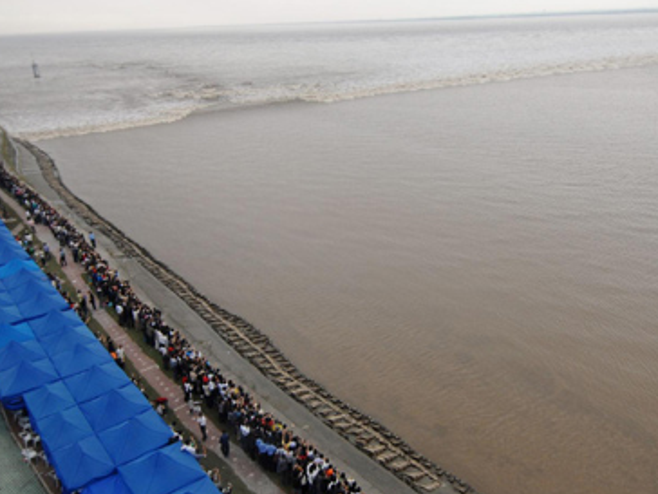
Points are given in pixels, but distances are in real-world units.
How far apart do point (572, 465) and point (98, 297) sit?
59.9 feet

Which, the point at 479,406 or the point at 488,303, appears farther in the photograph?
the point at 488,303

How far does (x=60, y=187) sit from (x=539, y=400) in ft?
114

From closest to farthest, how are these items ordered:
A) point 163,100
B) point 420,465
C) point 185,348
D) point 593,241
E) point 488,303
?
point 420,465 → point 185,348 → point 488,303 → point 593,241 → point 163,100

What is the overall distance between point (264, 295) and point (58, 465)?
40.4 ft

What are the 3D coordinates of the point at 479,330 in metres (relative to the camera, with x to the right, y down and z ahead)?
(5.62, 3.10, 20.51)

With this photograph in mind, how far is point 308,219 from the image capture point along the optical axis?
31068 millimetres

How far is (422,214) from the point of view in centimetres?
3068

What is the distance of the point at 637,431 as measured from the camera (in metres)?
15.7

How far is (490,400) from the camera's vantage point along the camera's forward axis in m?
17.1

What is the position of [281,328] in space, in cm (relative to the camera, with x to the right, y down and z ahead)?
(-182, 314, 2150)

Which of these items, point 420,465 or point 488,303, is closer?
point 420,465

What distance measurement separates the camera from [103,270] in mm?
23644

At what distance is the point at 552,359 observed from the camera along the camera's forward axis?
61.4ft

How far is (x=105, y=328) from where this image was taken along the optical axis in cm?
2069

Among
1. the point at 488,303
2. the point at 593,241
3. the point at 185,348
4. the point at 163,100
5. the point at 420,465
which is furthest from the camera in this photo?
the point at 163,100

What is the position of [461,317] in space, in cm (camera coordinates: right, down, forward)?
(513, 272, 2129)

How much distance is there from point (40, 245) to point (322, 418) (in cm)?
1812

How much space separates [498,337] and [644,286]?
7309 millimetres

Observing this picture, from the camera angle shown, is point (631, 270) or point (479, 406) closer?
point (479, 406)

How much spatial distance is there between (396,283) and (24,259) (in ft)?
49.1

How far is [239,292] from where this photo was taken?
24.3 meters

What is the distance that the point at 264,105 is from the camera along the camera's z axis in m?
67.9
